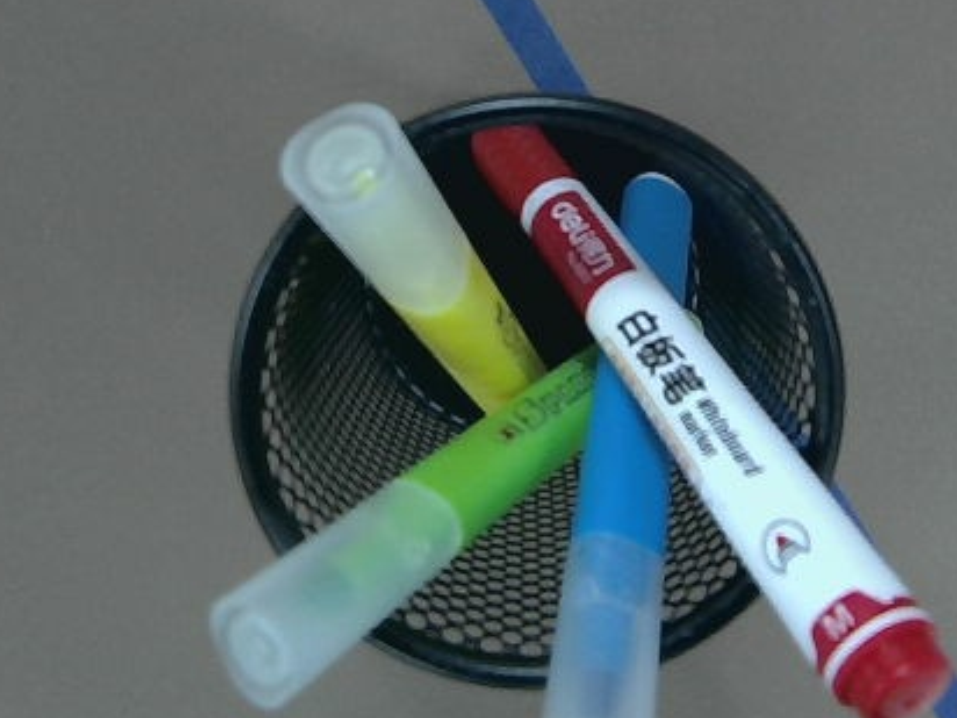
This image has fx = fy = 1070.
the light green pen at column 307, row 609 grasp width ... 0.015 metres.
depth of the blue pen at column 605, row 651 ... 0.143 metres.
